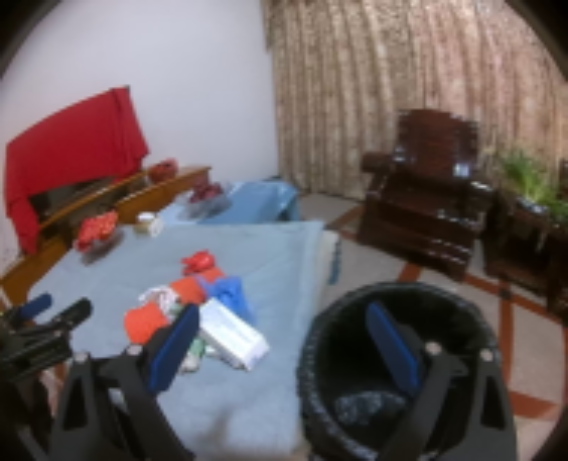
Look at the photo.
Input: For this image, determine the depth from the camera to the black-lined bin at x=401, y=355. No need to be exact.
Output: 7 centimeters
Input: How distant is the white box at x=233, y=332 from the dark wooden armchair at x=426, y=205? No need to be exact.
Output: 131 centimeters
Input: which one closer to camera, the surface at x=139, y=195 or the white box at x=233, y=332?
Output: The white box at x=233, y=332
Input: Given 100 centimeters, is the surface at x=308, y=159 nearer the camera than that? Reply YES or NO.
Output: NO
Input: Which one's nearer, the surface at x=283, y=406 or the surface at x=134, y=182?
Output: The surface at x=283, y=406
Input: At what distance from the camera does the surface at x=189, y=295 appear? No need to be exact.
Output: 37 centimeters
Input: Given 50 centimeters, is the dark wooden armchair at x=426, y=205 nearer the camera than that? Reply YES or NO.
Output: NO
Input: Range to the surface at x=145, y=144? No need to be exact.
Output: 124 centimeters
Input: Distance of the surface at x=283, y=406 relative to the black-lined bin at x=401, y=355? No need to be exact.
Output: 24 centimeters
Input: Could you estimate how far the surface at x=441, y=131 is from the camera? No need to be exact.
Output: 123 centimeters
